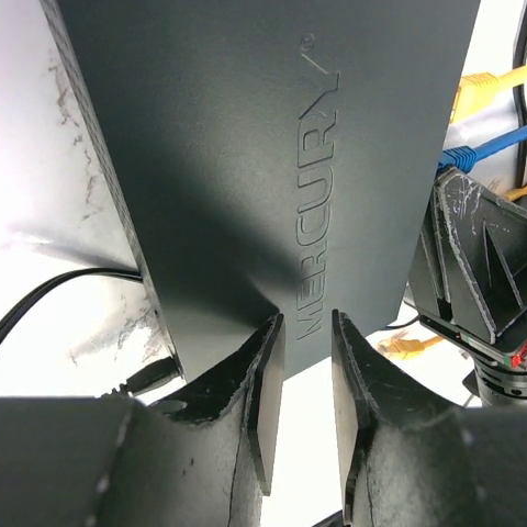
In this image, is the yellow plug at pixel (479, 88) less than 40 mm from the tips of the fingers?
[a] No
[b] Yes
a
